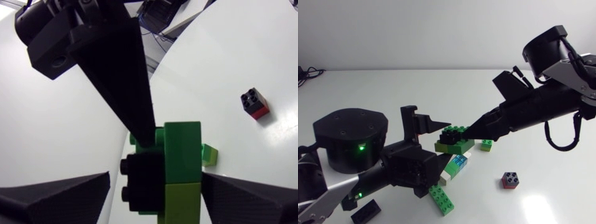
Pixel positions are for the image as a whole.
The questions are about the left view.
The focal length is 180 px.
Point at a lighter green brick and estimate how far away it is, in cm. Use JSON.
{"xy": [183, 208], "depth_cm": 8.7}
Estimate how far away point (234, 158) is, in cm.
28.7
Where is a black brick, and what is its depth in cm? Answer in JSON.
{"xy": [142, 184], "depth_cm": 9.0}
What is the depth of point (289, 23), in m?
0.246
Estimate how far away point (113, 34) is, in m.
0.096
